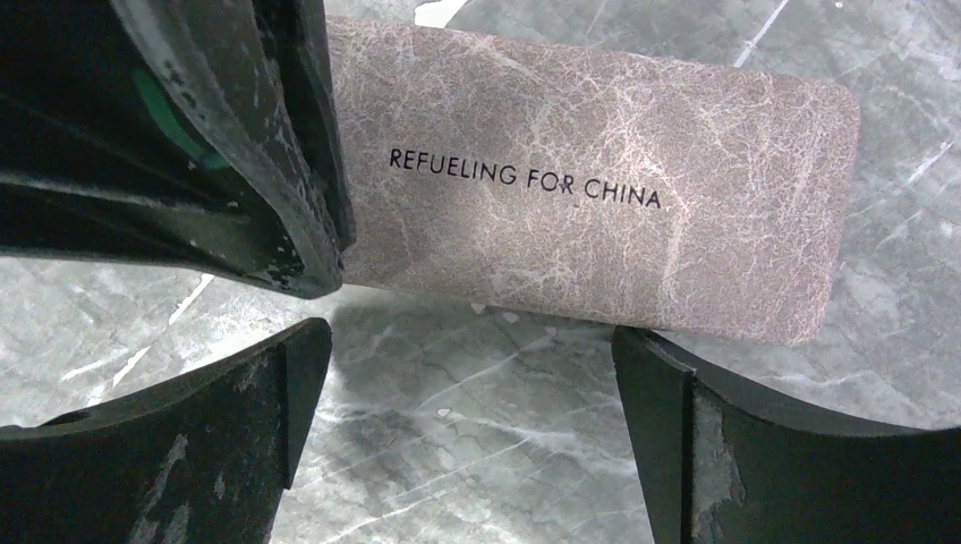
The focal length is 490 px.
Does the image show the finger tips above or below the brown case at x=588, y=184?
below
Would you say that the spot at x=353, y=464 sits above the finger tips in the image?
no
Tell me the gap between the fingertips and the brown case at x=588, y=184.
roughly 58 mm
